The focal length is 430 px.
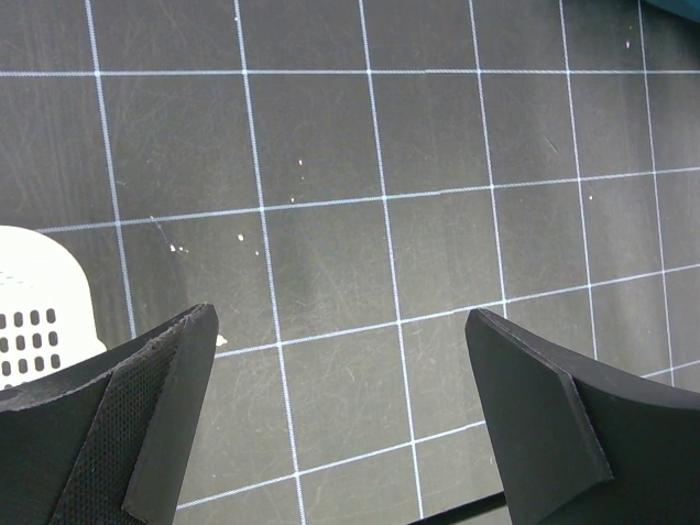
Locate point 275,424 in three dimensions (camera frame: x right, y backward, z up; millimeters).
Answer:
(-59, -345, -130)

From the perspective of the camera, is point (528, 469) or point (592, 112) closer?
point (528, 469)

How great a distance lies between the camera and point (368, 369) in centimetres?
36.8

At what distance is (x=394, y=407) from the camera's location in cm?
37.5

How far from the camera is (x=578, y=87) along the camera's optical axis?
0.434 meters

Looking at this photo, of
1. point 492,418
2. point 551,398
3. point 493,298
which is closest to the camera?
point 551,398

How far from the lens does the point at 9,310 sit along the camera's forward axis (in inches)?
11.23

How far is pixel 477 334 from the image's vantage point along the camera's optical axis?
0.454 feet

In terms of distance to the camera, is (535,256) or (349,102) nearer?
(349,102)

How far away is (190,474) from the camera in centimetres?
32.6

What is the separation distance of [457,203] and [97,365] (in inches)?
13.58

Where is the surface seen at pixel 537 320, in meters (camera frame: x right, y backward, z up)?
(0.183, -0.419, -0.057)

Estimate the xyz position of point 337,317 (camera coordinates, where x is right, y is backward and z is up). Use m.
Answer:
(-0.010, -0.360, -0.046)

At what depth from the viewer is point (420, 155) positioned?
1.254ft

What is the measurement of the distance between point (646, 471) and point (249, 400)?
31.2cm

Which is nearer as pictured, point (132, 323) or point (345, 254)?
point (132, 323)

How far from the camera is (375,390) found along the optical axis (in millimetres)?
370

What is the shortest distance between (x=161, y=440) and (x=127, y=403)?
2.1 centimetres

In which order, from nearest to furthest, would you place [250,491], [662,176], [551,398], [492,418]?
[551,398], [492,418], [250,491], [662,176]

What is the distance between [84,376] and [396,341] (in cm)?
30.7

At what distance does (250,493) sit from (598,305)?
37.6 cm

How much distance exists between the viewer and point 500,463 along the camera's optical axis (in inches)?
4.72

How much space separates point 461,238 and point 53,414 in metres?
0.362
